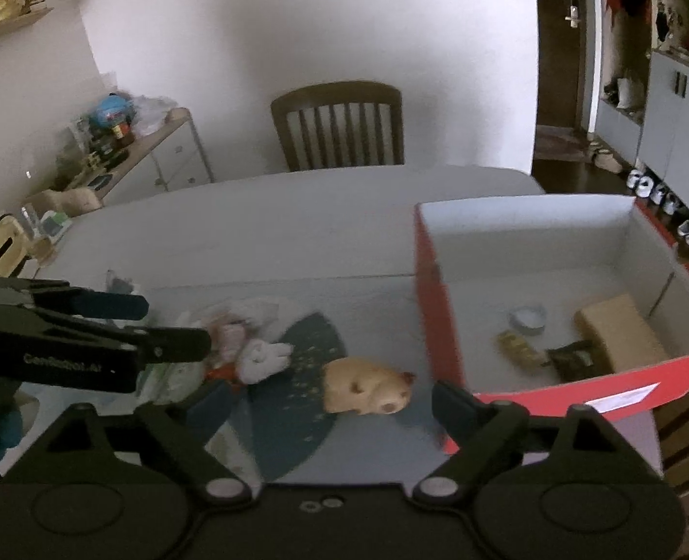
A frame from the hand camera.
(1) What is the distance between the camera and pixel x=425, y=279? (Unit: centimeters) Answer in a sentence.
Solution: The distance between the lens and pixel x=425, y=279 is 32.5 centimeters.
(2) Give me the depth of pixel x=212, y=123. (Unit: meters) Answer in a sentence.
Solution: The camera is separated from pixel x=212, y=123 by 1.138 meters.
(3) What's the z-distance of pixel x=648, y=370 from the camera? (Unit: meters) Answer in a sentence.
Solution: Measured from the camera, pixel x=648, y=370 is 0.172 meters away.
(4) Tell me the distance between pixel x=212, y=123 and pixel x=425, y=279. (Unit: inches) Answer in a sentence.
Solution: The direct distance between pixel x=212, y=123 and pixel x=425, y=279 works out to 44.3 inches.
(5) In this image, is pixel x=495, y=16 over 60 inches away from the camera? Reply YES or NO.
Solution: NO.
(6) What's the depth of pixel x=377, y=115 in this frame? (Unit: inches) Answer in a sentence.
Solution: Seen from the camera, pixel x=377, y=115 lies at a depth of 41.8 inches.
